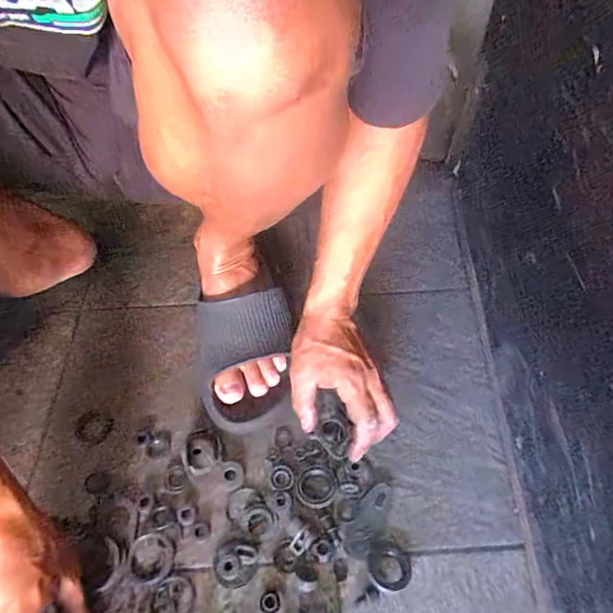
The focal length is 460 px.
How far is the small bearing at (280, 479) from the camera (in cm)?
44.9
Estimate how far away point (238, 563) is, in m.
0.403
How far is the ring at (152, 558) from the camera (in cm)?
40.7
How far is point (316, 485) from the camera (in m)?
0.439
